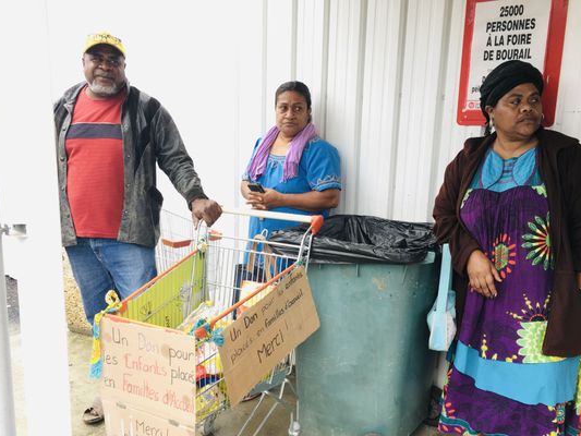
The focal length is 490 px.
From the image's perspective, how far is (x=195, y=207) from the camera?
2571 mm

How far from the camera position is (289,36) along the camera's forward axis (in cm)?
320

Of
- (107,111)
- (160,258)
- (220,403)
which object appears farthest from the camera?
(160,258)

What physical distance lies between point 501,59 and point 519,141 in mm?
544

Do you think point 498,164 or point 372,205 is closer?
point 498,164

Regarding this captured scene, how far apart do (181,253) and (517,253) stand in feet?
6.62

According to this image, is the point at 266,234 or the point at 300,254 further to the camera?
the point at 266,234

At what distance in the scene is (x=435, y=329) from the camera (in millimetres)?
2299

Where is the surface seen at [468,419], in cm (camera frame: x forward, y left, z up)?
(234, -86, -97)

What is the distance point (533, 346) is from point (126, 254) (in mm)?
2116

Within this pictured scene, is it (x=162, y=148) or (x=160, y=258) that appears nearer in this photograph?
(x=162, y=148)

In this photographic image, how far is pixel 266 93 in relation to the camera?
3.38 metres

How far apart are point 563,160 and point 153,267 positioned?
7.19ft

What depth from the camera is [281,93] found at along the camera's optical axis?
295 cm

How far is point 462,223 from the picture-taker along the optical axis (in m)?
2.23

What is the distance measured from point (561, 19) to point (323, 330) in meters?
1.88

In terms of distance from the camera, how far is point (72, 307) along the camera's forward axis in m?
4.08

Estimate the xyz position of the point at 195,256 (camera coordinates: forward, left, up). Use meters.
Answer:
(2.45, 0.48, -0.19)

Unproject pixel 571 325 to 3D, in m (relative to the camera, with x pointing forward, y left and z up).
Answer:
(1.99, -1.16, -0.44)

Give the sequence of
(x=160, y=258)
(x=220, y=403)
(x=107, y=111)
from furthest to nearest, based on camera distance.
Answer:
1. (x=160, y=258)
2. (x=107, y=111)
3. (x=220, y=403)

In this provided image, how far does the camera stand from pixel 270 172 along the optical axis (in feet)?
9.86

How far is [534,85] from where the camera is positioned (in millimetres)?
2092

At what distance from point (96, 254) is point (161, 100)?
181cm
